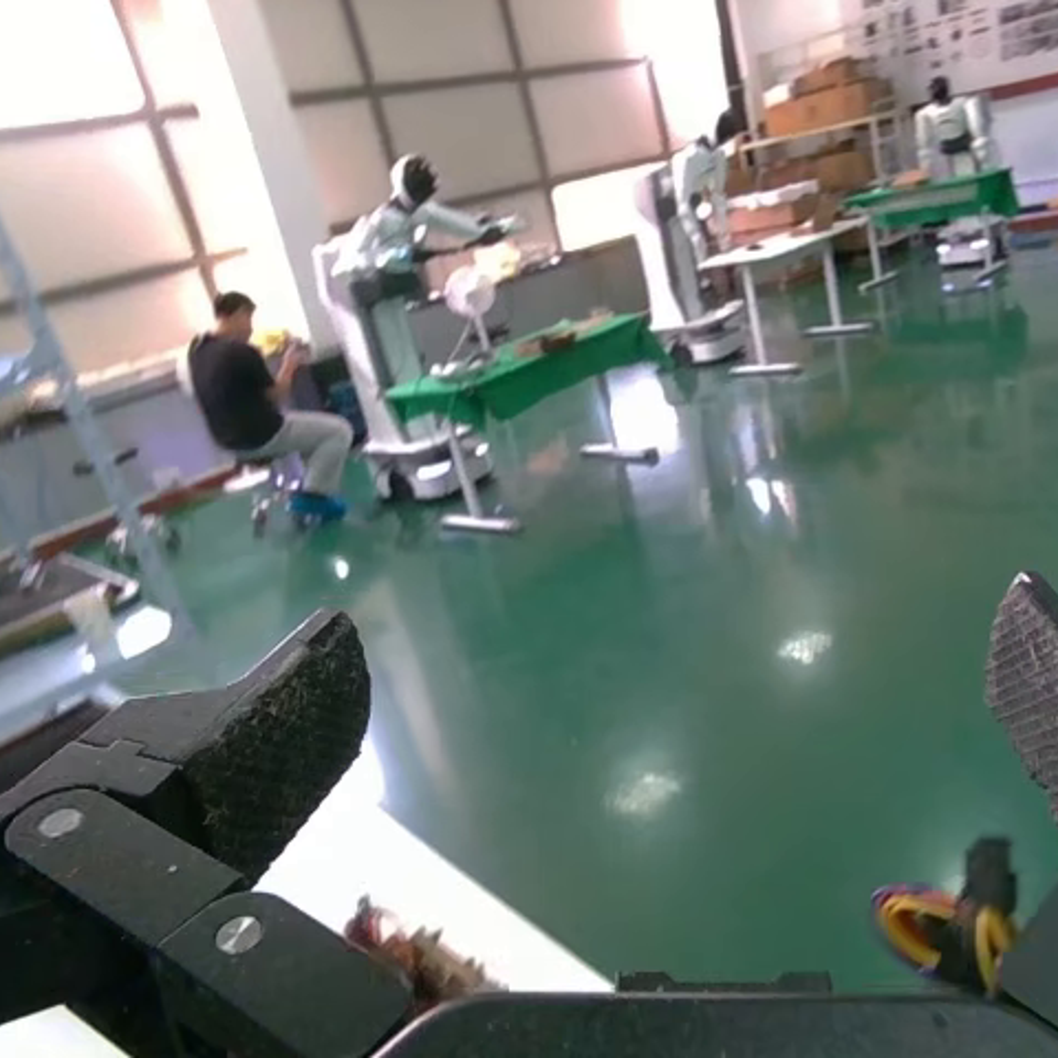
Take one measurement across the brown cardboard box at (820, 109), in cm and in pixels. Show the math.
True span: about 87.7 cm
Opposite edges: (768, 124), (887, 92)
Span in the image = sqrt((887 - 768)^2 + (124 - 92)^2) = 123 px
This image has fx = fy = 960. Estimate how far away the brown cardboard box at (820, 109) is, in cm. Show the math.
Distance from the camera = focal length * true span / span in the image = 960 * 87.7 / 123 = 684.5 cm
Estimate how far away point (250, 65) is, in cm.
471.1
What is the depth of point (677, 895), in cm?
183.0
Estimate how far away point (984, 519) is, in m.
2.909
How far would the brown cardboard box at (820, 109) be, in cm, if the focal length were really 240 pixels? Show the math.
Distance from the camera = focal length * true span / span in the image = 240 * 87.7 / 123 = 171.1 cm
